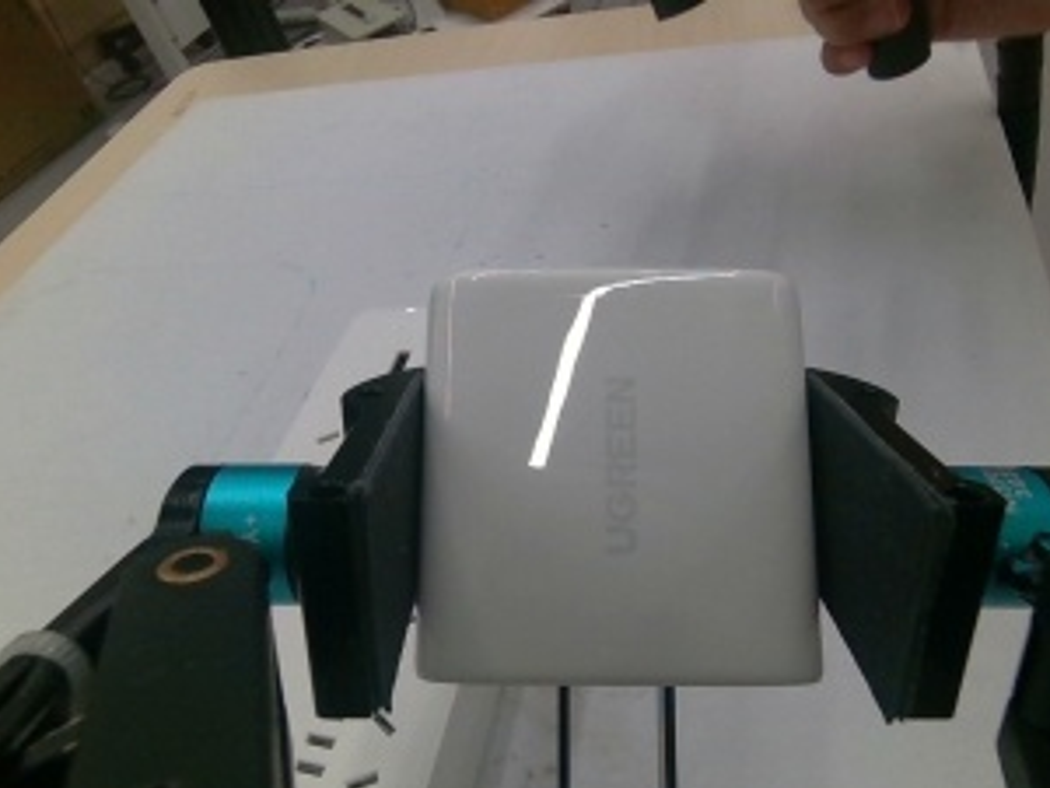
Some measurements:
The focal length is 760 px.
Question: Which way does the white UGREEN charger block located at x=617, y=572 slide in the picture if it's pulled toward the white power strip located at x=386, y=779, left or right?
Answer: left

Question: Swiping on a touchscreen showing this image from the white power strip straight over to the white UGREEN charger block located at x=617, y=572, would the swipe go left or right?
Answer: right

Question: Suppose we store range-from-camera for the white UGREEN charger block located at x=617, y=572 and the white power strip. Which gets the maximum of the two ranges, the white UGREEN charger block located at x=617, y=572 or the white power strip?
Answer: the white power strip

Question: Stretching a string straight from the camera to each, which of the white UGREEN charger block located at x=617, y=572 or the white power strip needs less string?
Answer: the white UGREEN charger block

